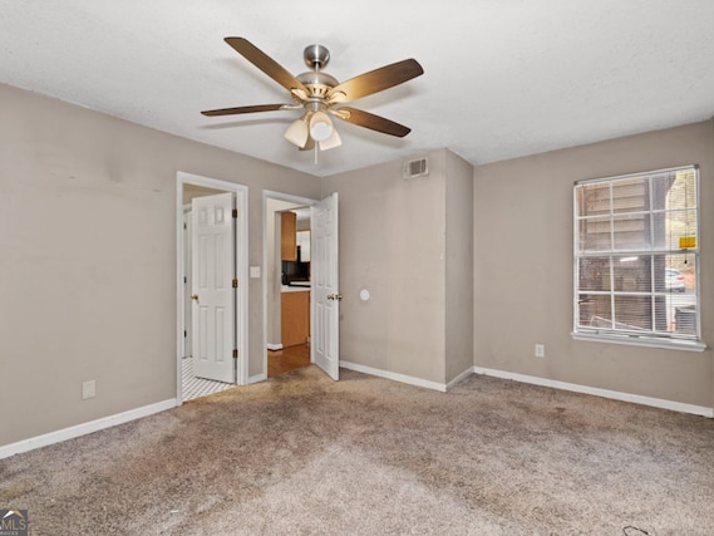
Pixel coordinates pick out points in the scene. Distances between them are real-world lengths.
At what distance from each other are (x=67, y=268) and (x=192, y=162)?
1.36 metres

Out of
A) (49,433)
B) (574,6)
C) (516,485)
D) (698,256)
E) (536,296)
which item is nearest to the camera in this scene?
(574,6)

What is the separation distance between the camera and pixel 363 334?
4.42m

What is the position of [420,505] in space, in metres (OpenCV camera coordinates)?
(0.33, 1.23, 1.94)

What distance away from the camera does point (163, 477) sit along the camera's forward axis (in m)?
2.16

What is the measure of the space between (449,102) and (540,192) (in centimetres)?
176

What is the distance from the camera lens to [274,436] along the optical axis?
2.71 m

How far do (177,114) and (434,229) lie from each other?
251 centimetres

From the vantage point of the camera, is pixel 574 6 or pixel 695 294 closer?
pixel 574 6

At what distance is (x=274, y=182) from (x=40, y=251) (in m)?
2.21

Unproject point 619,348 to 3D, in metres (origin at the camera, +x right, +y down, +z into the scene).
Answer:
(2.42, 0.74, 3.50)

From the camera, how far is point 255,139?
3.44m

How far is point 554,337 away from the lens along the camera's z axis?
3.86m

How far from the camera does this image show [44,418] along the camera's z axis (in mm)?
2528

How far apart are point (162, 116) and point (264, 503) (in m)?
2.81

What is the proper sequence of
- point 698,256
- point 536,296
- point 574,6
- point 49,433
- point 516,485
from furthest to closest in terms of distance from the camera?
point 536,296
point 698,256
point 49,433
point 516,485
point 574,6

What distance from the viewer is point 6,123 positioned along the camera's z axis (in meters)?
2.39

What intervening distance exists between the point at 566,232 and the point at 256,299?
3.26 m

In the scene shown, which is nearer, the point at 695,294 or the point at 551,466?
the point at 551,466

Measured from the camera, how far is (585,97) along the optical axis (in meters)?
2.69

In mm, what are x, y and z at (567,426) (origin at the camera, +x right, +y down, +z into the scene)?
(1633, 1226, 2926)

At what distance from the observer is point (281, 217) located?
5.59 meters
